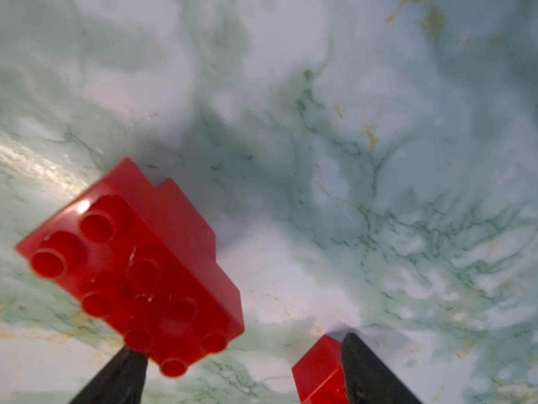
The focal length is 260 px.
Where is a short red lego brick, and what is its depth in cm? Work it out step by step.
Position in the image: (124, 248)
Edge pixels: (79, 195), (205, 355)
Span in pixels = √((205 - 79)² + (355 - 195)²) = 204 px
Physical span ≈ 5.7 cm
Depth = focal length · physical span / span in pixels = 260 · 5.7 / 204 = 7.3 cm
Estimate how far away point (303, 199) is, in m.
0.115
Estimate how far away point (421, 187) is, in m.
0.120
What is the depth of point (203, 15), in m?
0.085
